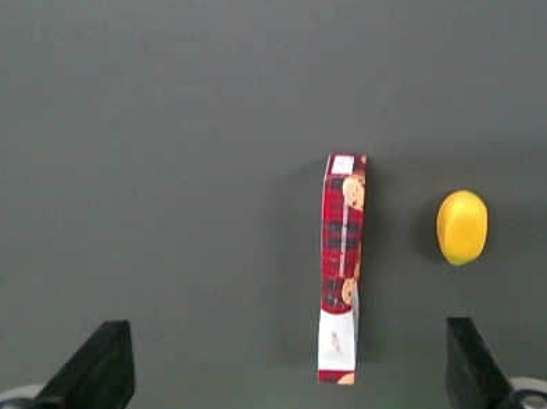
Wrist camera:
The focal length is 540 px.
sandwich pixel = Not in view.
